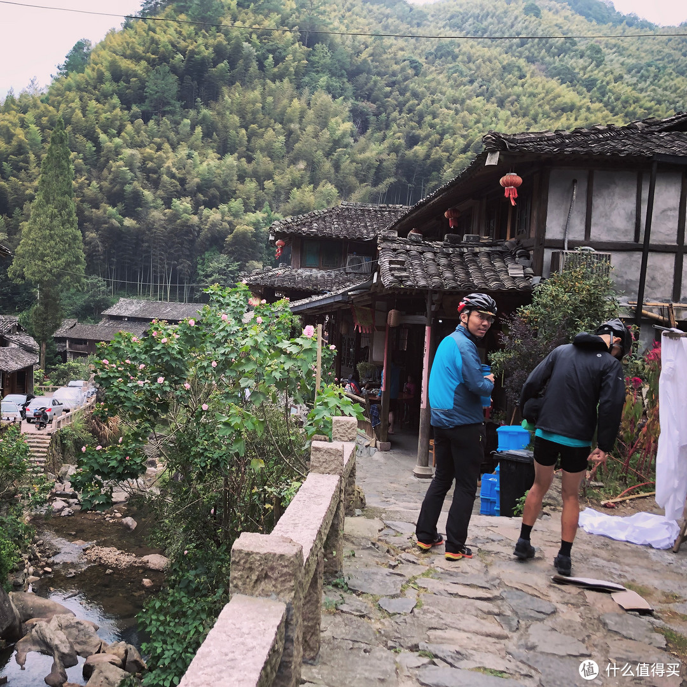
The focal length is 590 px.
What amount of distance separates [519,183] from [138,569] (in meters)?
12.3

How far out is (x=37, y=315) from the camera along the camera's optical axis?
36.1 meters

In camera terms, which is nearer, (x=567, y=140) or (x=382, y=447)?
(x=567, y=140)

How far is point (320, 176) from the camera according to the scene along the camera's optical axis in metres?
73.2

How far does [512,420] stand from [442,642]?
20.6 ft

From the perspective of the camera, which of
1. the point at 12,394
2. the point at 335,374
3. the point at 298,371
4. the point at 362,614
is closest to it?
the point at 362,614

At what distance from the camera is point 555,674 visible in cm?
288

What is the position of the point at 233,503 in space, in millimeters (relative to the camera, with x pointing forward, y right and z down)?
(8023, -1504, 2193)

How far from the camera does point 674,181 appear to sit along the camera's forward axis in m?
9.95

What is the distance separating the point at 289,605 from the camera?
2137 mm

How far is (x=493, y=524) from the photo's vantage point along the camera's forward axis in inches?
216

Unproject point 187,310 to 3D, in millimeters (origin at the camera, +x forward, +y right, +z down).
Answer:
(48906, -13049, -2790)

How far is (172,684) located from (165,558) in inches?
355

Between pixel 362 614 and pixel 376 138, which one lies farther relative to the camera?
pixel 376 138

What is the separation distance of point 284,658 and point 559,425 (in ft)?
8.04

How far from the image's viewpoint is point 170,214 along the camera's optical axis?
210 ft

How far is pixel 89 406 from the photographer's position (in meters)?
27.8

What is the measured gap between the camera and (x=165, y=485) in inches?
363

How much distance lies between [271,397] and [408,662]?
3920mm

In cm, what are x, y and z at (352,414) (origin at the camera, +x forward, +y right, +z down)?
(567, 9, 69)

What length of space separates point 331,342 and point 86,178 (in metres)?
56.9

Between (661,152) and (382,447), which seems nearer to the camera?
(661,152)

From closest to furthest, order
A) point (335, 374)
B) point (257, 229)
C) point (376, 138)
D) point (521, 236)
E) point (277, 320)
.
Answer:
point (277, 320) → point (521, 236) → point (335, 374) → point (257, 229) → point (376, 138)
